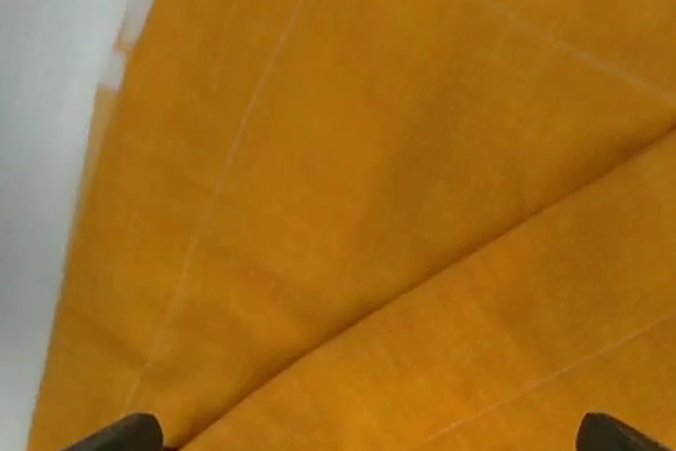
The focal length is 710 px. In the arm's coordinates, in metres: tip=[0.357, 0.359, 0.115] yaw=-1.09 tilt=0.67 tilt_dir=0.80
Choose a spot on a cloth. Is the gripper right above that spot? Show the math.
Cloth: pixel (439, 284)
Where the gripper would land: (435, 325)
Offset right in the picture: about 0.002 m
Offset up in the picture: about 0.014 m
Picture right, in the arm's axes = (cos(yaw), sin(yaw)) = (cos(-1.09), sin(-1.09)) = (0.462, -0.887)
Picture up, in the arm's axes = (-sin(yaw), cos(yaw)) = (0.887, 0.462)
Move = offset right * picture right + offset up * picture up = 0.002 * (0.462, -0.887) + 0.014 * (0.887, 0.462) = (0.013, 0.005) m
Goal = tip + move = (0.357, 0.359) + (0.013, 0.005) = (0.370, 0.364) m
Distance to move = sqrt(0.013^2 + 0.005^2) = 0.014 m
Lined up (within 0.02 m)? 0.014 < 0.02, so yes
